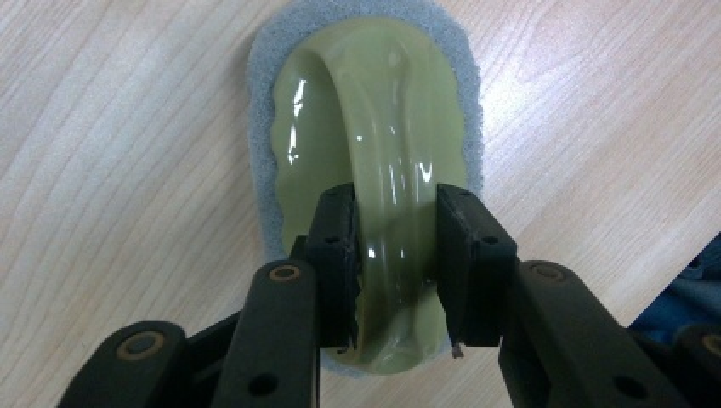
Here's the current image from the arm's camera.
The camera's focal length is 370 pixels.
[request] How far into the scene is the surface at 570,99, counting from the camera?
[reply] 151 millimeters.
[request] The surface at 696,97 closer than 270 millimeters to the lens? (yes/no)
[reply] Yes.
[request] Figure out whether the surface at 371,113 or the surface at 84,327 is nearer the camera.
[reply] The surface at 371,113.
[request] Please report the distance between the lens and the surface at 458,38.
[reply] 117 millimeters.
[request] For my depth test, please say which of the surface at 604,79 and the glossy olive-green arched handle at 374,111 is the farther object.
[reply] The surface at 604,79.
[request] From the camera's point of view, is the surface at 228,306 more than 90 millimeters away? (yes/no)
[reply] Yes.
